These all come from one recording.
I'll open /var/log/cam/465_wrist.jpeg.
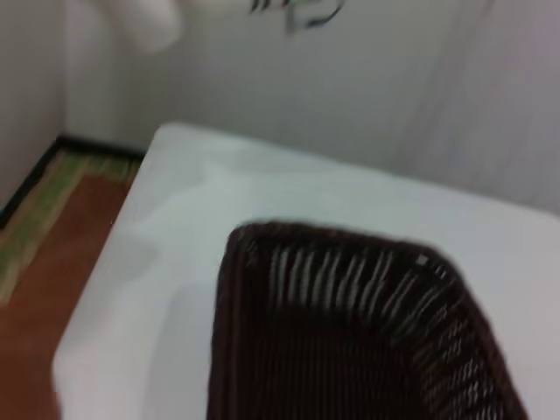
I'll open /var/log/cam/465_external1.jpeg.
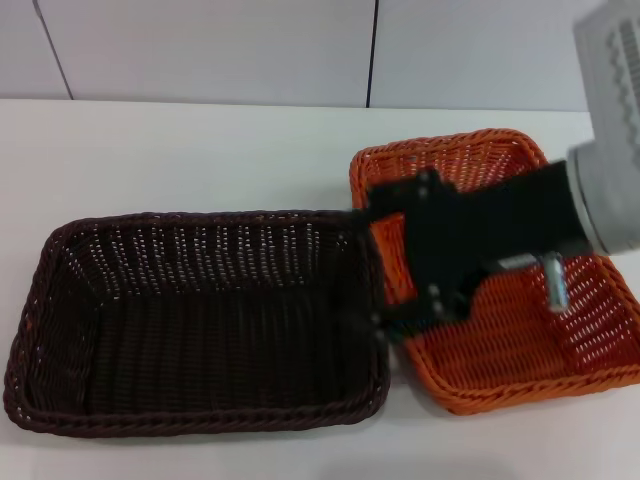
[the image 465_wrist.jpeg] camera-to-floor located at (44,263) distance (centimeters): 136
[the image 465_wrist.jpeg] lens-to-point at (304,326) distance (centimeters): 46
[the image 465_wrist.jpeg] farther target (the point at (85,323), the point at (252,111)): point at (252,111)
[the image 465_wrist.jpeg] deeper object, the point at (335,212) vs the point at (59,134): point at (59,134)
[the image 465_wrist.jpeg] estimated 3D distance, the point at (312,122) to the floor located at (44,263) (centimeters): 85
